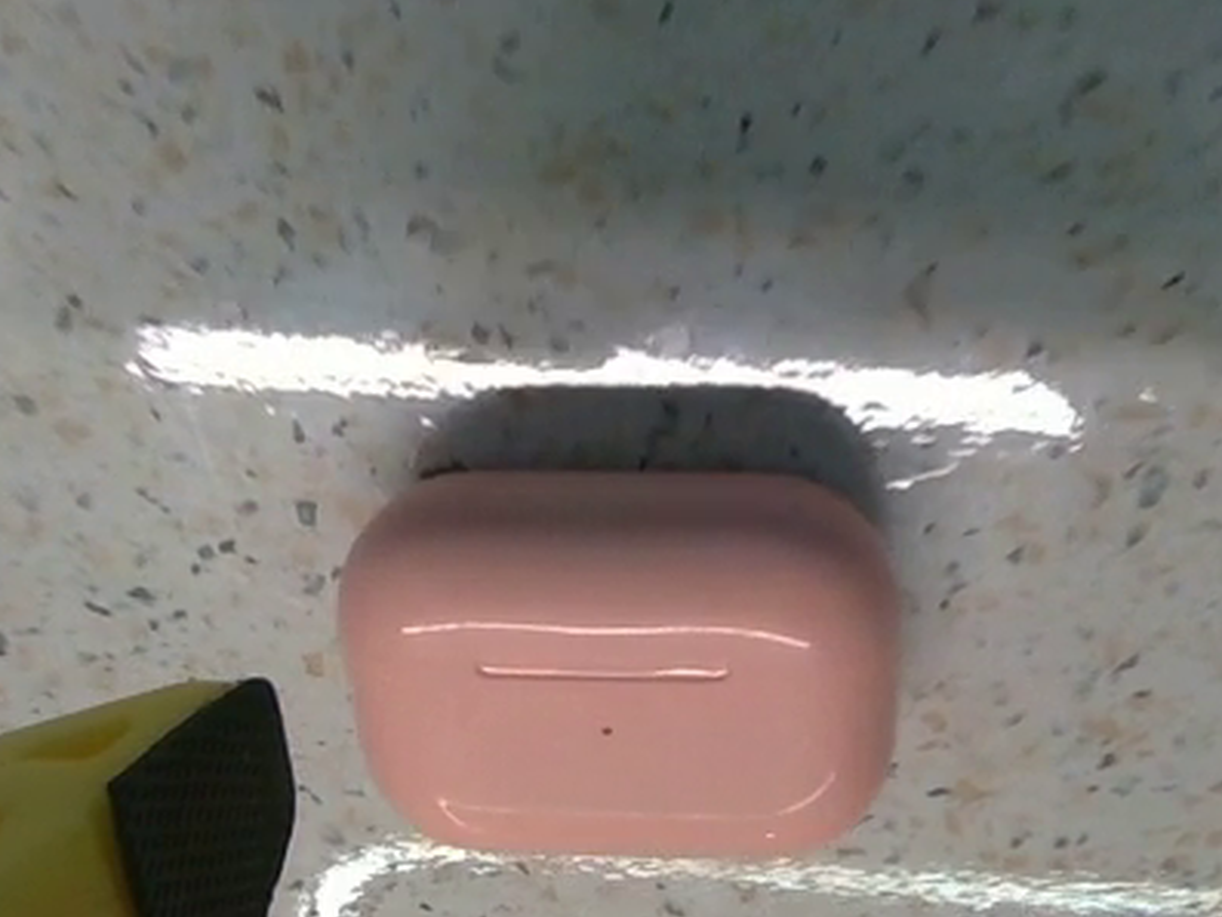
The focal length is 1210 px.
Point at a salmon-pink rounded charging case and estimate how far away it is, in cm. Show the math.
Pixel: (641, 666)
Opposite edges: (345, 660), (893, 667)
Size in pixels = √((893 - 345)² + (667 - 660)²) = 548 px
Real size ≈ 5.7 cm
Depth = focal length × real size / size in pixels = 1210 × 5.7 / 548 = 12.6 cm
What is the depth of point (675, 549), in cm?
12.1
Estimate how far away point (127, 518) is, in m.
0.141
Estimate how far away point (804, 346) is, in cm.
13.0
